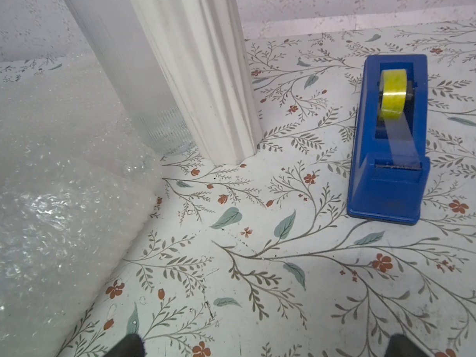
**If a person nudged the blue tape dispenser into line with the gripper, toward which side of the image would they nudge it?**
left

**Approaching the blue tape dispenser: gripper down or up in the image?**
up

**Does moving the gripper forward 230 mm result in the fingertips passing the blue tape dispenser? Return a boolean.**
true

